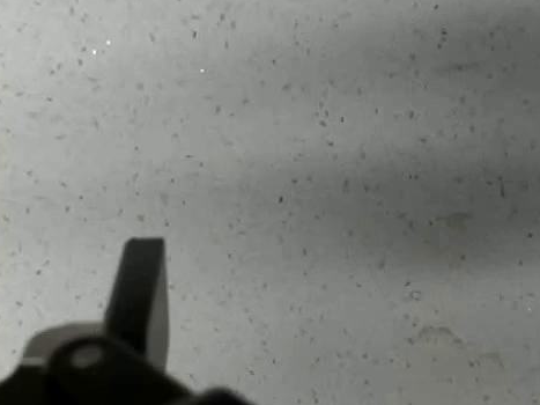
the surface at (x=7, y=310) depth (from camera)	40.5 centimetres.
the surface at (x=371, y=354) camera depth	42.0 centimetres.
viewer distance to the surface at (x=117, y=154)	37.3 centimetres.
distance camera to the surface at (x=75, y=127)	36.8 centimetres.
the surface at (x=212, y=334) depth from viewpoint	41.3 centimetres.
